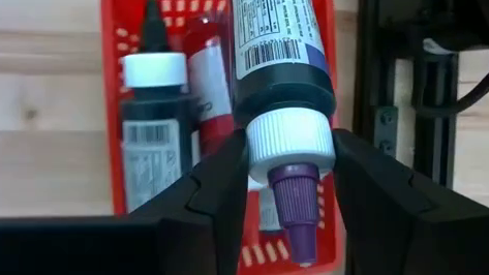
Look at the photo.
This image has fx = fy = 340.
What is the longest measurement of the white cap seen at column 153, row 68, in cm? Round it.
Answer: It's about 3 centimetres long.
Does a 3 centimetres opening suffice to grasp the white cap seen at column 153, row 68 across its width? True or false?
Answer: true
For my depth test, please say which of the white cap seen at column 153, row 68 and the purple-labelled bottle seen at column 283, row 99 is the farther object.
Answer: The white cap, by depth.
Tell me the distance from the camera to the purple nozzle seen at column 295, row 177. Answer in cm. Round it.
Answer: 9 centimetres.
